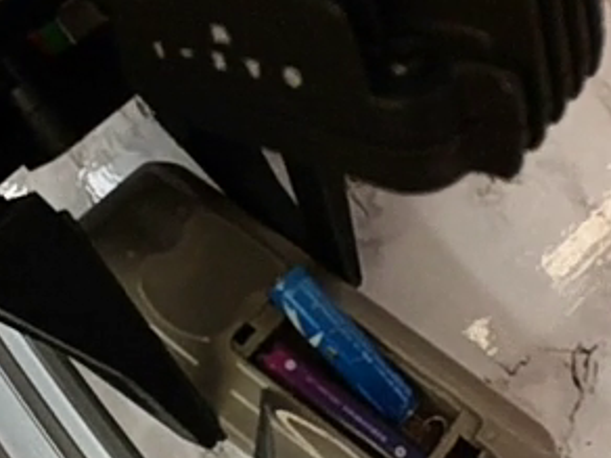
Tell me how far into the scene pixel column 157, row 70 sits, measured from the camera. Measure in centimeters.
8.2
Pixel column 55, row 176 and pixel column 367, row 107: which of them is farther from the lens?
pixel column 55, row 176
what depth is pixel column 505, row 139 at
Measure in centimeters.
6.4
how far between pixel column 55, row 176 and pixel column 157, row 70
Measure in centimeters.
18.5
